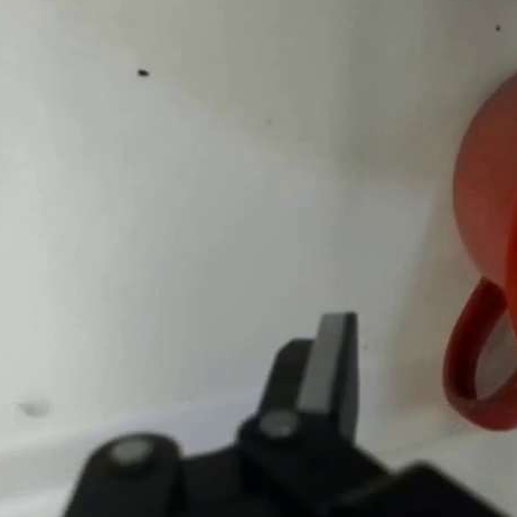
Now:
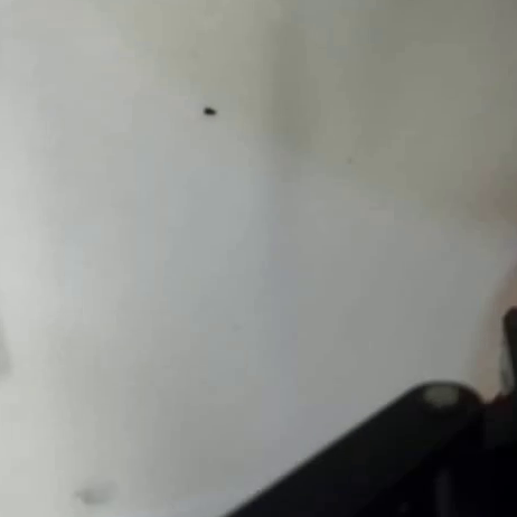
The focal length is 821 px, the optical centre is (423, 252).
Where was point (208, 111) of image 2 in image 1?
[141, 72]
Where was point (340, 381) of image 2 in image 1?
[257, 317]
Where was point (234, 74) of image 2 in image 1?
[165, 41]
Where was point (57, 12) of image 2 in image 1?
out of view
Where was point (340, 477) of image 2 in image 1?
on the gripper
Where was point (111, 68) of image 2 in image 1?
[55, 31]
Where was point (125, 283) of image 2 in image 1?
[66, 223]
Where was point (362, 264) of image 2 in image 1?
[278, 215]
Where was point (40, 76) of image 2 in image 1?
out of view
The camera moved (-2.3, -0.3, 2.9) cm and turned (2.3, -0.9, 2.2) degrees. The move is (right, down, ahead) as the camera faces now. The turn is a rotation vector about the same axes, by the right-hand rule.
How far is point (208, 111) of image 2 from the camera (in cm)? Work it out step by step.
Match in image 1: (141, 72)
Lens distortion: small
Without the rotation = (141, 72) rotated by (-2.3, 0.9, -2.2) degrees = (151, 118)
Parallax in x = 151 - 208 = -57 px
Pixels from centre = 151 - 423 = -272 px
Depth = (focal length * move right - pixels from centre * move ahead) / parallax = (821 * (-2.3) - (-272) * 2.9) / (-57) = (-1888.3 - (-788.8)) / (-57) = -1099.5 / (-57) = 19.3 cm
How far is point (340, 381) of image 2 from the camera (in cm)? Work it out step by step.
Match in image 1: (257, 317)
Lens distortion: small
Without the rotation = (257, 317) rotated by (-2.3, 0.9, -2.2) degrees = (273, 356)
Parallax in x = 273 - 340 = -67 px
Pixels from centre = 273 - 423 = -150 px
Depth = (focal length * move right - pixels from centre * move ahead) / parallax = (821 * (-2.3) - (-150) * 2.9) / (-67) = (-1888.3 - (-435)) / (-67) = -1453.3 / (-67) = 21.7 cm
